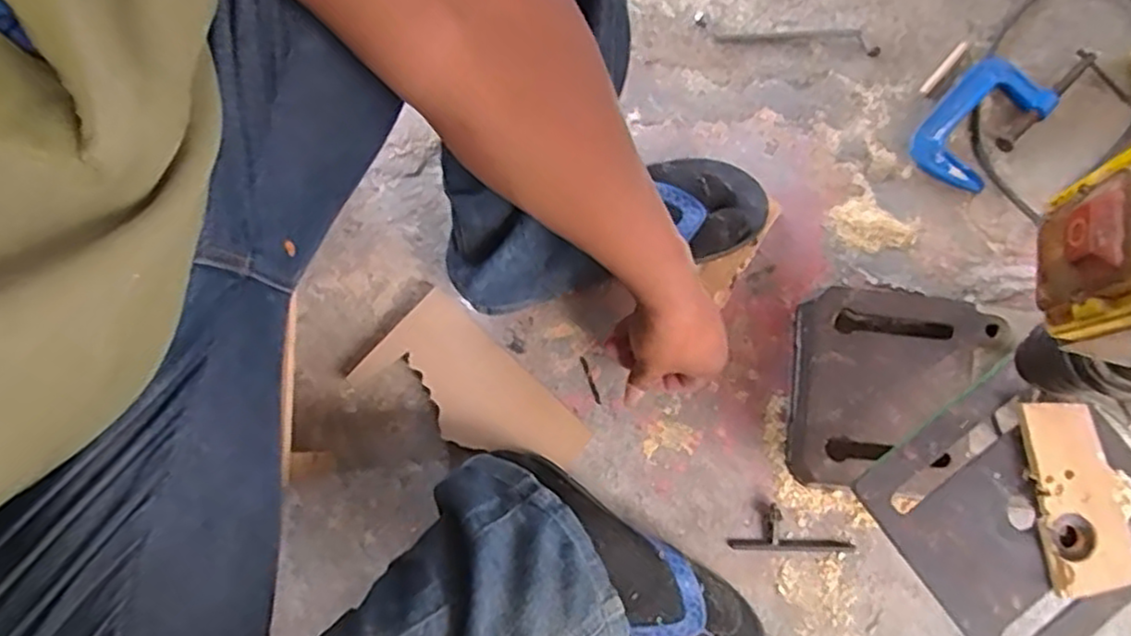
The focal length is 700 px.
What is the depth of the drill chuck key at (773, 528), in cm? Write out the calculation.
Edge pixels: (726, 541), (854, 544)
Actual span: about 11.4 cm
Span in the image = sqrt((854 - 726)^2 + (544 - 541)^2) = 128 px
Distance = focal length * actual span / span in the image = 700 * 11.4 / 128 = 62.3 cm
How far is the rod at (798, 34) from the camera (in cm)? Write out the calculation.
Edge pixels: (695, 26), (873, 44)
Actual span: about 17.6 cm
Span in the image = sqrt((873 - 695)^2 + (44 - 26)^2) = 179 px
Distance = focal length * actual span / span in the image = 700 * 17.6 / 179 = 68.8 cm
